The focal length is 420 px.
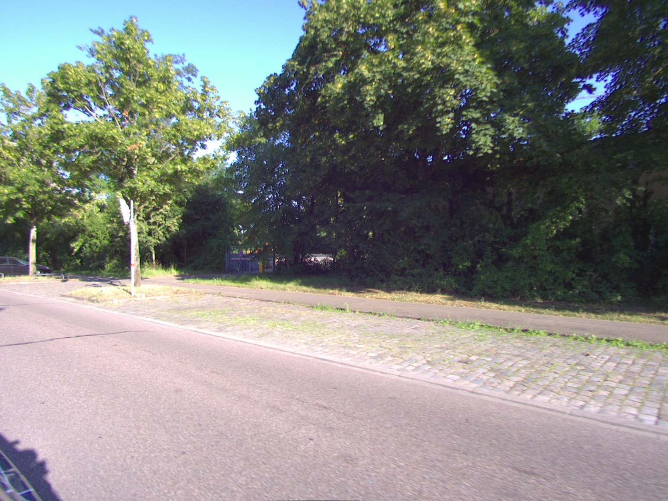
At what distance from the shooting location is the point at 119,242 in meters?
30.9

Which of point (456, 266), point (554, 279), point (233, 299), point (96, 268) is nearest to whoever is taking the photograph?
point (554, 279)

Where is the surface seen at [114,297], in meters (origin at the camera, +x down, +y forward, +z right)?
(1.62, 14.53, -7.77)

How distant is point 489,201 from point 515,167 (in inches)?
93.6

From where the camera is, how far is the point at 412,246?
50.8ft

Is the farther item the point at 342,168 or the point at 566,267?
the point at 342,168

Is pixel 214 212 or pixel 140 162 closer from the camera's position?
pixel 140 162

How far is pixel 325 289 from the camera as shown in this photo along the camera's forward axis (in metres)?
16.9

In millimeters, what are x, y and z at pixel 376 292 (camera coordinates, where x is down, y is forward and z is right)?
(1538, 15627, 1583)

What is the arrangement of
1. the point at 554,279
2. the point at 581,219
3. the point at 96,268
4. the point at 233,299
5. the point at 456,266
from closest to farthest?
the point at 581,219
the point at 554,279
the point at 233,299
the point at 456,266
the point at 96,268

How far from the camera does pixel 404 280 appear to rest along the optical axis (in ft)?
51.2

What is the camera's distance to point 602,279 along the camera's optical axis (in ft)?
48.0

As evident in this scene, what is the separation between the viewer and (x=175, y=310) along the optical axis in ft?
40.0

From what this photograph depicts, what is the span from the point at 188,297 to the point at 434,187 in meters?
10.1

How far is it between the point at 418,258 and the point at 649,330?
7.79m

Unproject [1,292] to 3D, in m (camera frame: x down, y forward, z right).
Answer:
(1.97, 19.64, -16.07)

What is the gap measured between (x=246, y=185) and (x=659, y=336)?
68.2 feet

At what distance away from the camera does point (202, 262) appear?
34574 millimetres

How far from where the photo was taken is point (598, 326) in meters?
9.08

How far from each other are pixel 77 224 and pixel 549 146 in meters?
35.7

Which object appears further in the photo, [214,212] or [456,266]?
[214,212]

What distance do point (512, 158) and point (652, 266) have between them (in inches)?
199

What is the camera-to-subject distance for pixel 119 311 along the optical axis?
1213 centimetres
